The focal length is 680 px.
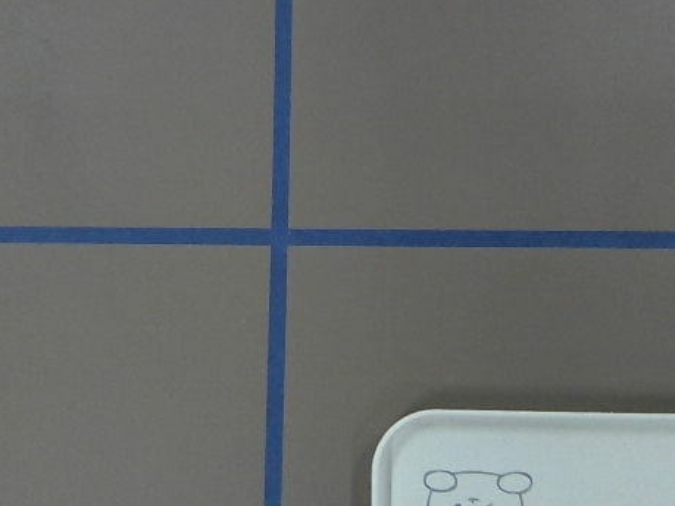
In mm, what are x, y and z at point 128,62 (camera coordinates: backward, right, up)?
(-412, -126, 115)

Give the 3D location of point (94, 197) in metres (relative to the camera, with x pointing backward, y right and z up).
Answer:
(-0.406, -0.144, 0.033)

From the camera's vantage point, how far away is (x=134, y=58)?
412mm

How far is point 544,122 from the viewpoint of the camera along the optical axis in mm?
400

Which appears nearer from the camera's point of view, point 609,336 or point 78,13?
point 609,336

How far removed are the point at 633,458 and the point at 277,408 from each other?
200 mm

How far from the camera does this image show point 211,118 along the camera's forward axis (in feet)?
1.336

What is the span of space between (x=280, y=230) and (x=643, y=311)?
212 millimetres

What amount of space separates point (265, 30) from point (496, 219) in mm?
177

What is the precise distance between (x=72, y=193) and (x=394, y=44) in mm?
211

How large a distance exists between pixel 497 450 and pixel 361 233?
0.145 m

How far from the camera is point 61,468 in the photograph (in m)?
0.393

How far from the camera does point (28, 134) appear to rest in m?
0.410

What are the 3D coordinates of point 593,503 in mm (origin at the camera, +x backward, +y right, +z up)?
(-378, 142, -139)

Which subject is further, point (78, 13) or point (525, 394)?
point (78, 13)

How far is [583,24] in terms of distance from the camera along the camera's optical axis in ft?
1.326

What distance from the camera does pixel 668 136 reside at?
39.7cm

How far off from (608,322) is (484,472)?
0.110 meters

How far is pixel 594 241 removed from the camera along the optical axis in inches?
15.48

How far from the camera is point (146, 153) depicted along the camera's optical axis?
0.407m
